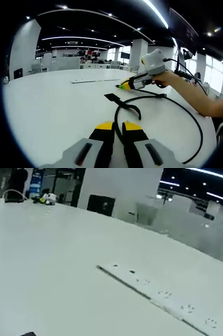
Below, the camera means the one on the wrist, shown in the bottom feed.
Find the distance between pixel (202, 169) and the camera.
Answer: ~4.178 metres
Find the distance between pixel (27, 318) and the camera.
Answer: ~0.159 metres
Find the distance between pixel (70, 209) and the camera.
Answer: ~1.152 metres
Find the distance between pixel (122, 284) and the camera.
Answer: ~0.274 metres
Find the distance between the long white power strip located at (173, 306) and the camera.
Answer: ~0.235 metres
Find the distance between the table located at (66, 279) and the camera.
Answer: ~0.251 metres
